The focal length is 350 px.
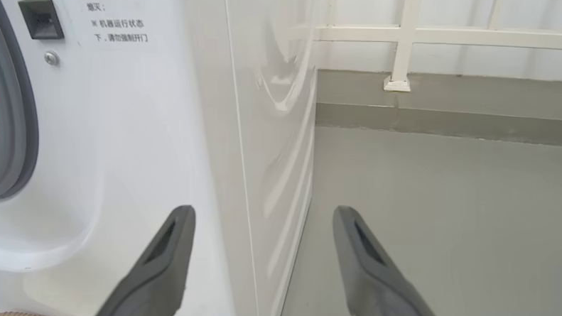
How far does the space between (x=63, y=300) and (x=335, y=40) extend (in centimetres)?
105.0

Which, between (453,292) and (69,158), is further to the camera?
(453,292)

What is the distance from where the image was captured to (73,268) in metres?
0.304

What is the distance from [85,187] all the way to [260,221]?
157 millimetres

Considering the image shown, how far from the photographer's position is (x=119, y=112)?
7.62 inches

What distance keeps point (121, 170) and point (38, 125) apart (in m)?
0.088

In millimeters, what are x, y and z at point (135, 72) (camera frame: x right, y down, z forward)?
(-75, -44, 177)

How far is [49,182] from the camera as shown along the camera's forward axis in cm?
27.6

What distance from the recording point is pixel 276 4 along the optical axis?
30.8cm

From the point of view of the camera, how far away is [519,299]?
1.895ft

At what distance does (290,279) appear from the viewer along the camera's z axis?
23.70 inches

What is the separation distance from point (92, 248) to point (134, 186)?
0.331 ft

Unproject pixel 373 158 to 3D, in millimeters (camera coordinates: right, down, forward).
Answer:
(239, 4, 940)

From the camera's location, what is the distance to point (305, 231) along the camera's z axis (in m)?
0.711

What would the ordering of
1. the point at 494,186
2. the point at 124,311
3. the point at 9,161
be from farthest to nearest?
the point at 494,186 → the point at 9,161 → the point at 124,311

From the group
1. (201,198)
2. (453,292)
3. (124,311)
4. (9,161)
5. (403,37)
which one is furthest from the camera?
(403,37)

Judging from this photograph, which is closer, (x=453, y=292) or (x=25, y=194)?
(x=25, y=194)

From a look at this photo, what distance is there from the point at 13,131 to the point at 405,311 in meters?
0.294

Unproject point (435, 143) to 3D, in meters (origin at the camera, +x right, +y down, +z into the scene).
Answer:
(0.420, -0.036, 0.995)

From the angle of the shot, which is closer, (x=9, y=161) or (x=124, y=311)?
(x=124, y=311)

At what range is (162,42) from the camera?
0.544 ft

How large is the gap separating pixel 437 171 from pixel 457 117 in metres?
0.207

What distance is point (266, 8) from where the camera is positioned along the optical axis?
0.279 meters
